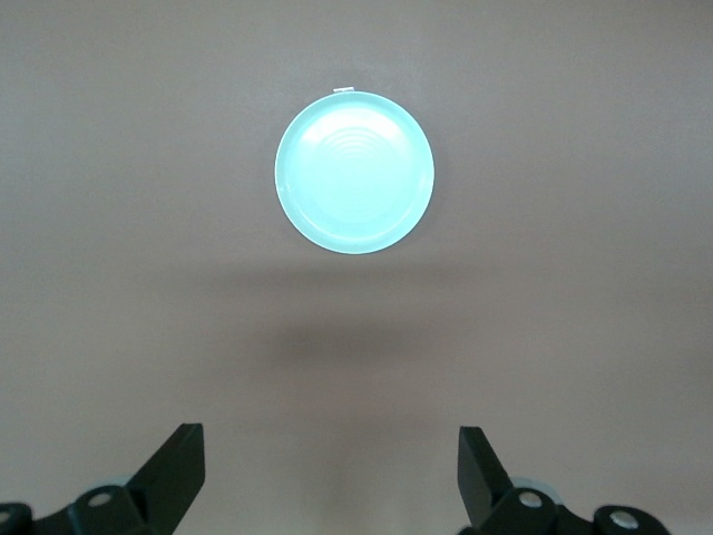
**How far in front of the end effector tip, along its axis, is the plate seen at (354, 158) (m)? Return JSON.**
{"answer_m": 0.362}

